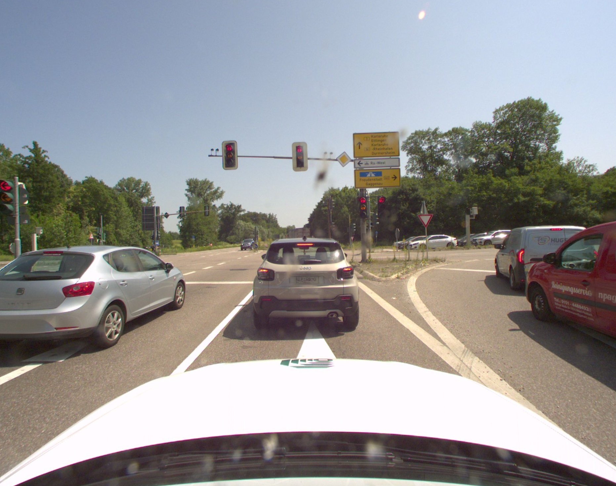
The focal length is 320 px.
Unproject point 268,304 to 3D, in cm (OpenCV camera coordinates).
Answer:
(-63, 95, 504)

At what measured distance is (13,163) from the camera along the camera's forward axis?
6679 cm

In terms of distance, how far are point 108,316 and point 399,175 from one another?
15078 mm

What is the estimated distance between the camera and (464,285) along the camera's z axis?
9.92 meters

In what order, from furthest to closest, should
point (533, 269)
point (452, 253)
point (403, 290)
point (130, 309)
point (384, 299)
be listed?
1. point (452, 253)
2. point (403, 290)
3. point (384, 299)
4. point (533, 269)
5. point (130, 309)

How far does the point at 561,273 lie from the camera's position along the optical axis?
5.24 metres

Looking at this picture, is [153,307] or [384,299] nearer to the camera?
[153,307]

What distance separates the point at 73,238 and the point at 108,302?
197ft

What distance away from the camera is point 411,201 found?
55.1m

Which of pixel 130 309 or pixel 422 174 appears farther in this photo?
pixel 422 174

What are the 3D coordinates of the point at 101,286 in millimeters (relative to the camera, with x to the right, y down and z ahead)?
(-2866, 598, 4391)

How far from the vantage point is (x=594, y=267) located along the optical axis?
14.7 feet

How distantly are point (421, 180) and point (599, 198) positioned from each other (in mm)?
26758

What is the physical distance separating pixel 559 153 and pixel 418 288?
67019 millimetres

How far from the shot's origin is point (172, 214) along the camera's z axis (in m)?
41.1

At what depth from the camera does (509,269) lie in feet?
31.4

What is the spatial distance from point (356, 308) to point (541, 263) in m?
3.57

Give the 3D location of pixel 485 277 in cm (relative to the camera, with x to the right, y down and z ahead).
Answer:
(638, 122, 1167)

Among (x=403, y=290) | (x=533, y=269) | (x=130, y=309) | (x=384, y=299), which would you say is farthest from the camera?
(x=403, y=290)

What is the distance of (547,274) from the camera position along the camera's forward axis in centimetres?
559

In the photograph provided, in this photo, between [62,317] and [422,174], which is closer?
[62,317]

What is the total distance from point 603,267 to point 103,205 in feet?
293

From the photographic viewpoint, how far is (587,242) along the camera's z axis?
494cm
